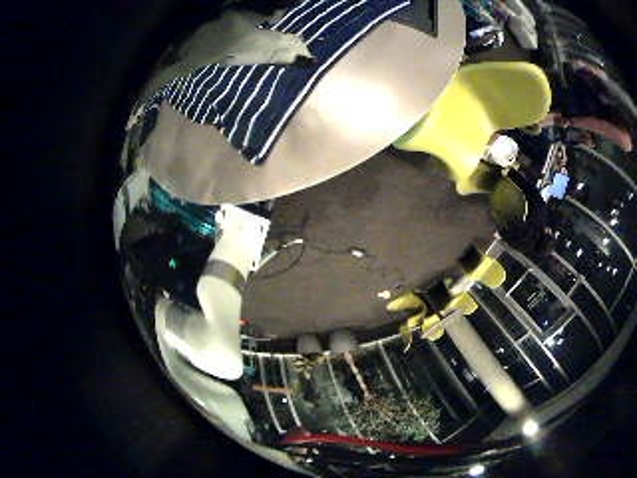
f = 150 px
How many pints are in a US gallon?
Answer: 8 pints
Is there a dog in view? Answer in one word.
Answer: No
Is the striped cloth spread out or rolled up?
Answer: The striped cloth is spread out.
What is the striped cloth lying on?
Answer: It is lying on the table.
The floor @ (359,239) is how far from the camera? I need it in cm. No need to be exact.
Answer: around 135 cm
